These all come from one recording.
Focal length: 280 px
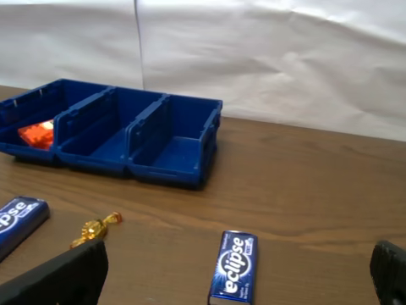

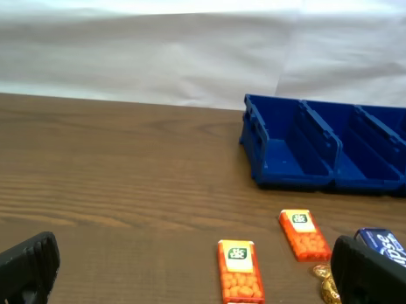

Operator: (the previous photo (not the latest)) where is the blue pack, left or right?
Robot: left
